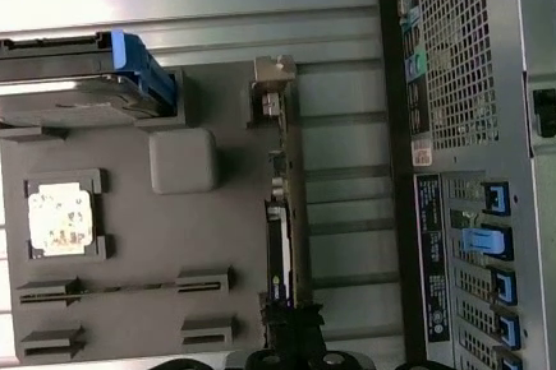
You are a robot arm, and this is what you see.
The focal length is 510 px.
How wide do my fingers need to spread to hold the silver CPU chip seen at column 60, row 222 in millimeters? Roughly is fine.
43mm

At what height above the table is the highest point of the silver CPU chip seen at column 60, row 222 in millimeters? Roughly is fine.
24mm

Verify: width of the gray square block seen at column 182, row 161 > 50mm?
no

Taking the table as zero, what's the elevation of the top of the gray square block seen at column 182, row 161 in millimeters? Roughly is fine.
146mm

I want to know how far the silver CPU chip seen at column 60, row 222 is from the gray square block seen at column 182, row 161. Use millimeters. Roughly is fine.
165mm

